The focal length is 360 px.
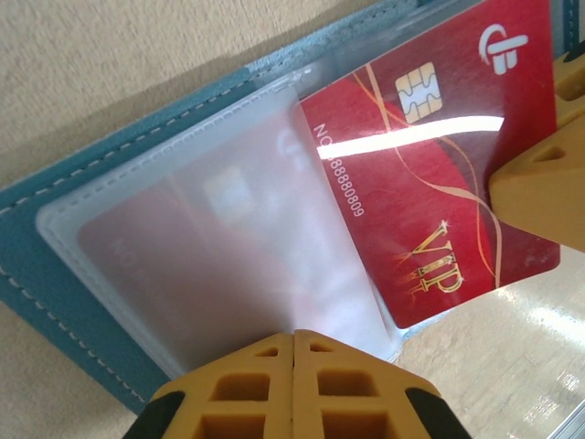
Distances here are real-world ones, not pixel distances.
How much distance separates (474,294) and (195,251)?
0.287 feet

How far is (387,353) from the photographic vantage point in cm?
11.7

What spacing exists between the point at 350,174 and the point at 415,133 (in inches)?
0.67

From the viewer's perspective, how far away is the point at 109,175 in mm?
63

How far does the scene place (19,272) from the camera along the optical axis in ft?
0.21

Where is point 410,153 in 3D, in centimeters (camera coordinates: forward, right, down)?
(8.3, 2.8, -1.5)

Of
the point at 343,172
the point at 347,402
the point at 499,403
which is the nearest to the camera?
the point at 347,402

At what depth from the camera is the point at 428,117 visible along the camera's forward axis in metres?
0.08

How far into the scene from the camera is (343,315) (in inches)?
3.95

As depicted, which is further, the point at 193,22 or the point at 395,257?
the point at 395,257

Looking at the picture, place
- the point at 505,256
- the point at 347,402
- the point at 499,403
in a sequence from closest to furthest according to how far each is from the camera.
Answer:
the point at 347,402 → the point at 505,256 → the point at 499,403

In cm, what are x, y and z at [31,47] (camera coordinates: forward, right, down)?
(5.6, -4.1, -2.7)

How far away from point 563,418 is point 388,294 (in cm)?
25.9

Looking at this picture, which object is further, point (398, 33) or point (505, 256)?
point (505, 256)

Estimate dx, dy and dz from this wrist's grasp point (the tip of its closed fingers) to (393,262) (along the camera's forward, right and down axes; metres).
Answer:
(0.006, 0.029, -0.021)

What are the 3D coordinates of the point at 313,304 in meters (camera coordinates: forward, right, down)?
(0.094, 0.007, 0.023)

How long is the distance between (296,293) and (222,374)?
0.090 ft

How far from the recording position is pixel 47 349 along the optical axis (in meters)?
0.07

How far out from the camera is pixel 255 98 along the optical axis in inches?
2.79

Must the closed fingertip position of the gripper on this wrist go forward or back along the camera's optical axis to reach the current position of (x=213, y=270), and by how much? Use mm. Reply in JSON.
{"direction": "back", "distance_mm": 17}

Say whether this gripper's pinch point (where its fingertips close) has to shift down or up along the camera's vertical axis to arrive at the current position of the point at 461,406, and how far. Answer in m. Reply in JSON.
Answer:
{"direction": "down", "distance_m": 0.058}

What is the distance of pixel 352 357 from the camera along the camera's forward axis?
0.247ft

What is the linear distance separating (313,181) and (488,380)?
0.16 meters

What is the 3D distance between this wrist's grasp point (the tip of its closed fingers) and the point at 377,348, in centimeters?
3.4

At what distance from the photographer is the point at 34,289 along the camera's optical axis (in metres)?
0.07

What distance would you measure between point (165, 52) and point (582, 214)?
93mm

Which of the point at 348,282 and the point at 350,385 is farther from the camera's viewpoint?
the point at 348,282
